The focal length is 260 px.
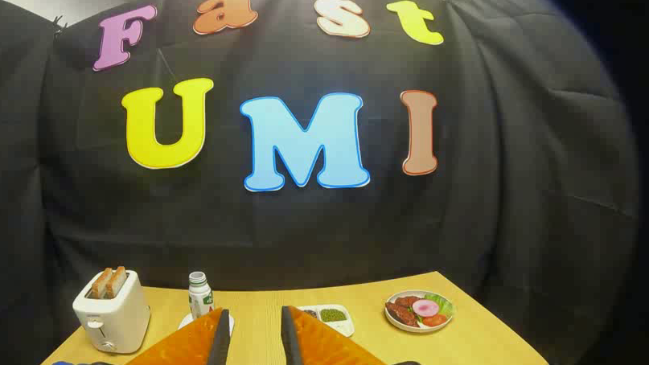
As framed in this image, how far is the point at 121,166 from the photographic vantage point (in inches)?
21.02

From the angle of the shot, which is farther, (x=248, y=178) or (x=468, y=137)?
(x=468, y=137)

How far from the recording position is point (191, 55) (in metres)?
0.558

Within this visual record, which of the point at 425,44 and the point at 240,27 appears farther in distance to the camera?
the point at 425,44

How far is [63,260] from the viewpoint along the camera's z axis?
474 mm

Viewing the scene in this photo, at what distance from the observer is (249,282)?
66.5 centimetres

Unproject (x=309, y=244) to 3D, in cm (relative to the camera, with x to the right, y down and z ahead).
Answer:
(-3.8, 19.4, 70.1)

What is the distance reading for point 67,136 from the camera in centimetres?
46.4

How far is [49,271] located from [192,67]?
2.921ft

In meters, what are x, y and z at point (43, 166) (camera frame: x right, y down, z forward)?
(-0.848, -0.088, 0.437)

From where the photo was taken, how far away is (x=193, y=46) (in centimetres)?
55.5

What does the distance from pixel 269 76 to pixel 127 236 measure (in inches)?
25.38

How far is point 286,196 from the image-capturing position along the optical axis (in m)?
0.670

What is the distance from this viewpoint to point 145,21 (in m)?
0.500

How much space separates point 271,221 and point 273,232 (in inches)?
1.43

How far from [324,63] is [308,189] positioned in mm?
409

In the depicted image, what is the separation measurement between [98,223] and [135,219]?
0.136 meters

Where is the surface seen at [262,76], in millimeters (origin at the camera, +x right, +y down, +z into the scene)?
(-146, -323, 618)

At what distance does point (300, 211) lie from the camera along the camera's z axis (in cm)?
68.4

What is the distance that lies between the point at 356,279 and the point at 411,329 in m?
0.286

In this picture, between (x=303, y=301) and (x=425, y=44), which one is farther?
(x=425, y=44)
